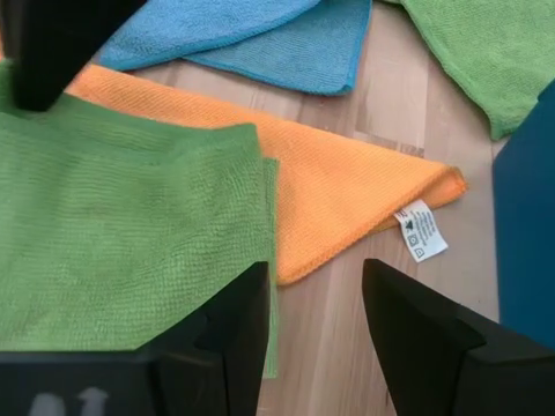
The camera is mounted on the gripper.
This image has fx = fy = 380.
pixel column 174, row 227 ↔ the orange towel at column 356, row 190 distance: 3.7 inches
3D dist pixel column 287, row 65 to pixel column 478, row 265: 6.4 inches
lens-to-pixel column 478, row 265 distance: 7.6 inches
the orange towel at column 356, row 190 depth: 7.7 inches
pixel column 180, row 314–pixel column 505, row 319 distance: 6.0 inches
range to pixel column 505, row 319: 7.0 inches
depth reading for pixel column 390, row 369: 3.3 inches
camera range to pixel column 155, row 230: 6.0 inches
